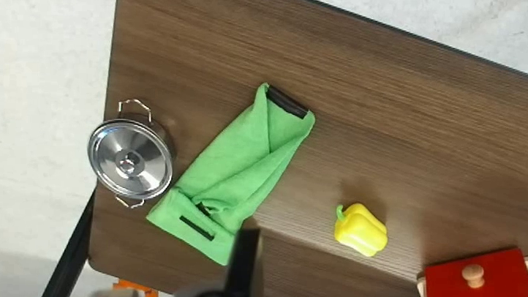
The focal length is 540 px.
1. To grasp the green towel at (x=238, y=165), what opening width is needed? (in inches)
3.6
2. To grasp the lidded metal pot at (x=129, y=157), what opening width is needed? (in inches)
3.9
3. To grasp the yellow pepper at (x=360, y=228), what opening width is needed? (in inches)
1.9
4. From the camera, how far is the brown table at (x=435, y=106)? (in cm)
56.2
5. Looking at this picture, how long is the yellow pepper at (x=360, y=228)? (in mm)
69
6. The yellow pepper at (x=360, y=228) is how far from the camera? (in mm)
621
